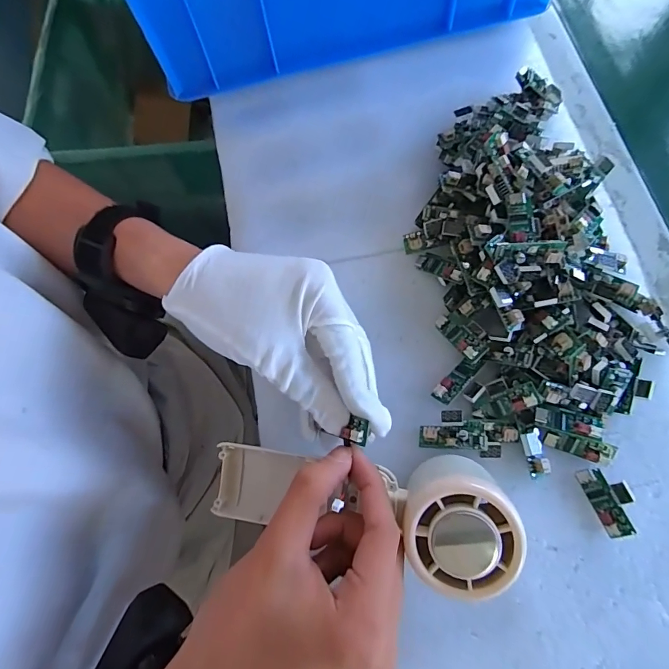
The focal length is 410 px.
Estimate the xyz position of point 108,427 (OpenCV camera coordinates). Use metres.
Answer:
(-0.146, 0.060, 0.267)

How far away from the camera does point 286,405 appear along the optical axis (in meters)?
0.271

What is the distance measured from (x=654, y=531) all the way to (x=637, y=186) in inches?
10.36

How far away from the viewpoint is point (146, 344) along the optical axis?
0.289 metres

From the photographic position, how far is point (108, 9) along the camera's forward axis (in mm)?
947

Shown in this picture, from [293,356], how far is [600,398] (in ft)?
0.587

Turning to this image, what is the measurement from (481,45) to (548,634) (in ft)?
1.381

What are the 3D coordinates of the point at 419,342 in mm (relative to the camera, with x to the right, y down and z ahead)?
(56, 5, 275)

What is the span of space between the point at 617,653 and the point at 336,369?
22.0cm

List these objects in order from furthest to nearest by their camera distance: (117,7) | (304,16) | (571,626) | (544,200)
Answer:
1. (117,7)
2. (304,16)
3. (544,200)
4. (571,626)

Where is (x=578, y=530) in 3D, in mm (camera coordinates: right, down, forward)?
(143, 115, 243)

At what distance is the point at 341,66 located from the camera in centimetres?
34.7

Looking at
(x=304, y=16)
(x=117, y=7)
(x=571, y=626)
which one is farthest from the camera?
(x=117, y=7)

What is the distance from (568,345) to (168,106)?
125.9 cm

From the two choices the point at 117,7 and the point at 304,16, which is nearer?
the point at 304,16

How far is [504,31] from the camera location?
0.342 m

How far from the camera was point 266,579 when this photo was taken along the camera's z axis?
185mm

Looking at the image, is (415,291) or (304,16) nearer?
(415,291)

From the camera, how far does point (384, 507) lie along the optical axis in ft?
0.649

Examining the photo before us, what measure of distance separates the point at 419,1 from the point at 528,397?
31.4 centimetres

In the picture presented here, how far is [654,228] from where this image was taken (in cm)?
33.0

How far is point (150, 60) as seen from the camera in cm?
105.5

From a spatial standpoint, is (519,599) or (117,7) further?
(117,7)
